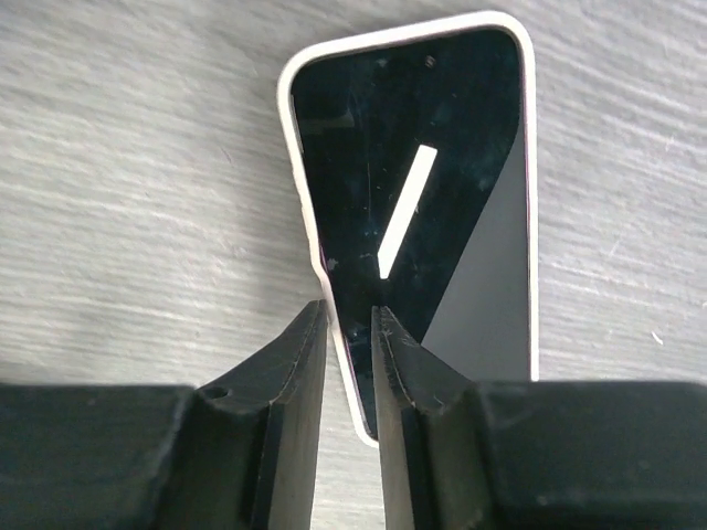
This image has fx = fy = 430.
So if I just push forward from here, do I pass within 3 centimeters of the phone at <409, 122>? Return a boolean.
False
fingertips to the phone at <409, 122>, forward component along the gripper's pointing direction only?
Approx. 0.04 meters.
